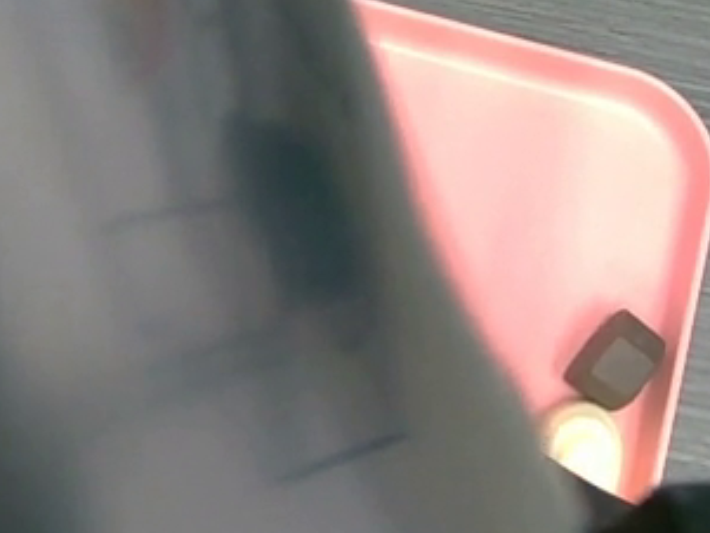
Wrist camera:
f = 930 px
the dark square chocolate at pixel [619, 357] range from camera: 26.2 cm
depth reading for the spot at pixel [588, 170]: 29.1 cm
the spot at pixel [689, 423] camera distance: 27.9 cm
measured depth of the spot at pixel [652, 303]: 28.3 cm
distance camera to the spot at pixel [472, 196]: 28.8 cm
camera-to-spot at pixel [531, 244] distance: 28.6 cm
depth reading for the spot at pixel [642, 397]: 27.4 cm
